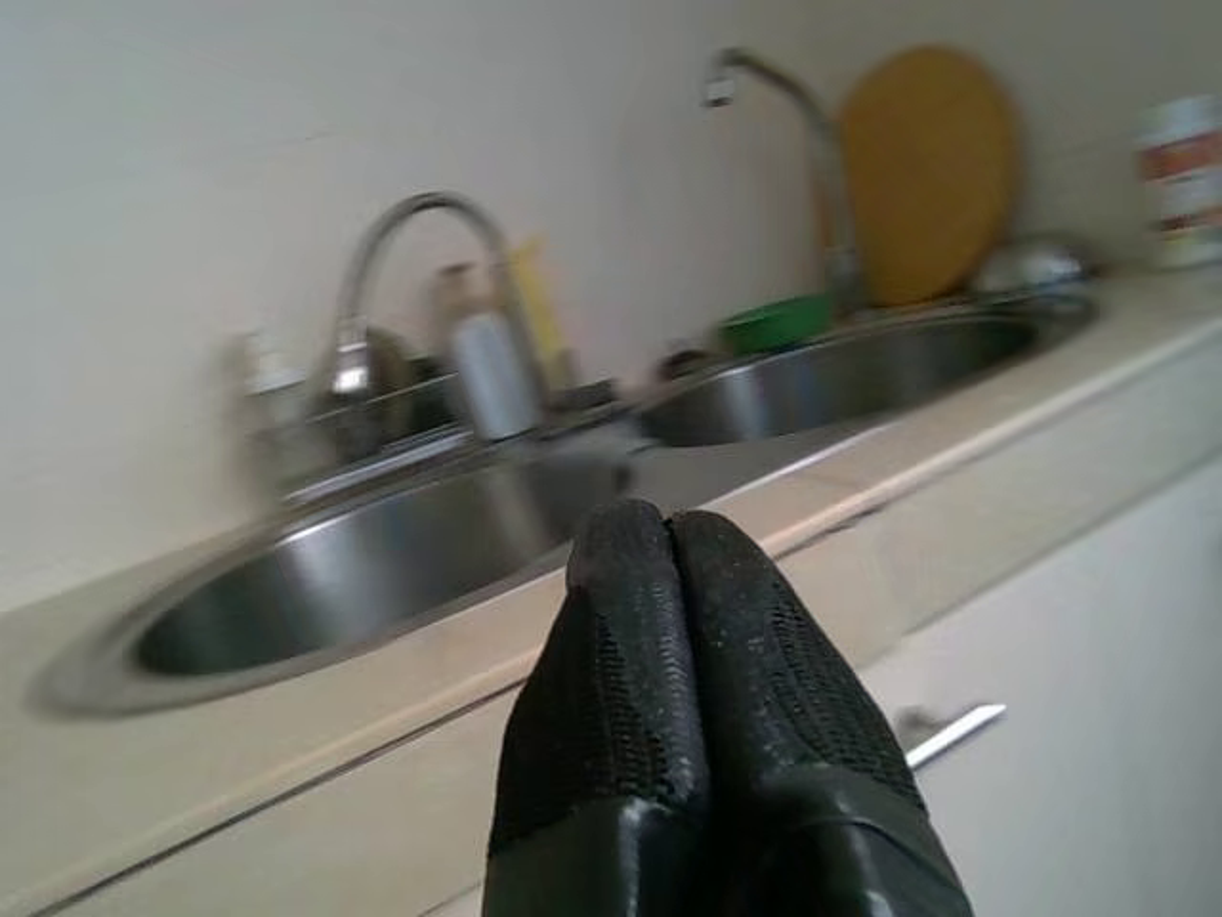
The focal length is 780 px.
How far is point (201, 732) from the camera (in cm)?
33.2
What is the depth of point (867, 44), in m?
0.923
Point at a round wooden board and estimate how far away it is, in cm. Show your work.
Position in the image: (927, 123)
Edge pixels: (915, 50), (956, 286)
Span in pixels = √((956 - 915)² + (286 - 50)²) = 240 px
Physical span ≈ 27.3 cm
Depth = focal length × physical span / span in pixels = 780 × 27.3 / 240 = 88.7 cm
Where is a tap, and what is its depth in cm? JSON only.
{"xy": [842, 262], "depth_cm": 94.2}
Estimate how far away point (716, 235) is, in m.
0.961
